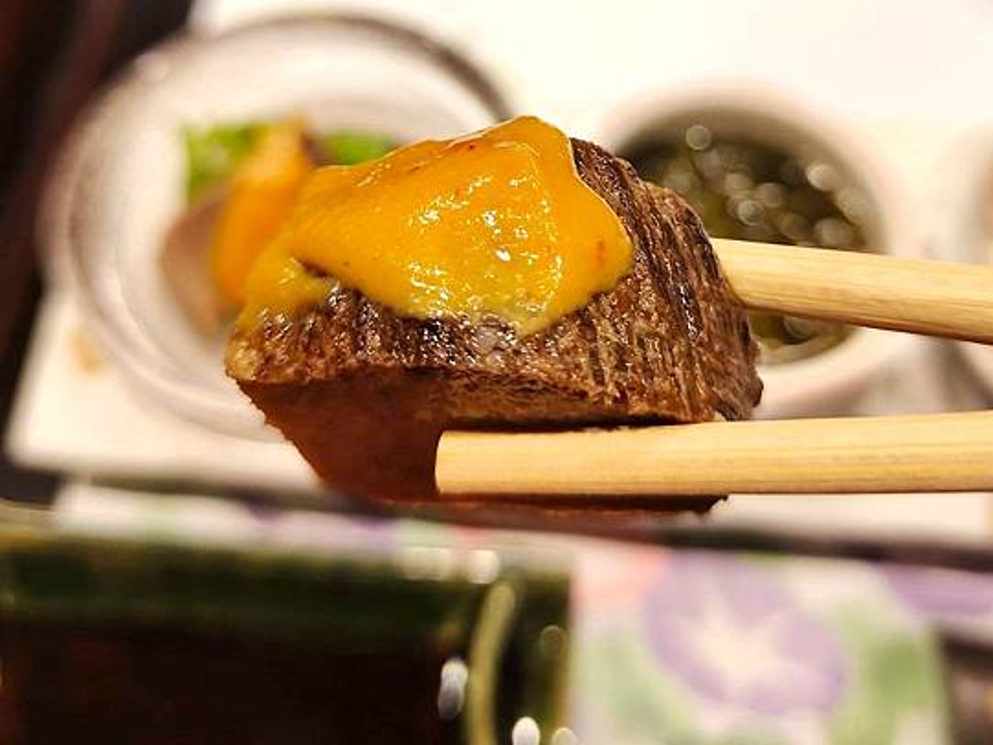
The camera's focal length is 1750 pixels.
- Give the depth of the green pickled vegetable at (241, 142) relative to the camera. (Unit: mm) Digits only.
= 386
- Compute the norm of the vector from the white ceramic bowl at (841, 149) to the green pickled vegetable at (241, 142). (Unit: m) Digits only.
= 0.13
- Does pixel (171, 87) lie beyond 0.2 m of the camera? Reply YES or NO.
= YES
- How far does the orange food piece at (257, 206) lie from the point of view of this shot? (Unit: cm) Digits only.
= 37
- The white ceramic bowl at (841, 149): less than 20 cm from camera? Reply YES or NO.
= NO
